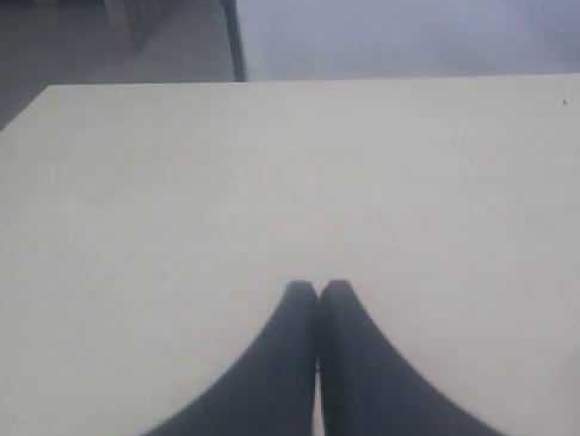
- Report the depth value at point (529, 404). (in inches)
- 12in
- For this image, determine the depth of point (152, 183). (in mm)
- 514mm
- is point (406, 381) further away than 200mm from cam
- no
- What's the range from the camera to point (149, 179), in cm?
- 52cm
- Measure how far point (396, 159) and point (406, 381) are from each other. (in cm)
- 45cm
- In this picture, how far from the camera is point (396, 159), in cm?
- 51cm
